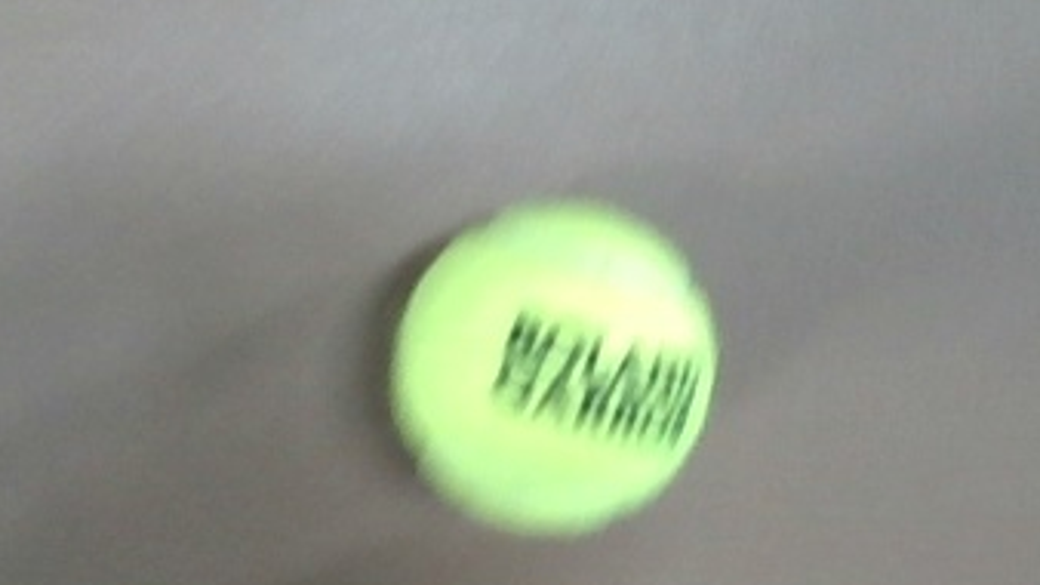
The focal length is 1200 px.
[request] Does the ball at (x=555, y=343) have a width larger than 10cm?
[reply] no
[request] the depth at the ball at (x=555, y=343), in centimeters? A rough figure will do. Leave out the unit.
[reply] 24
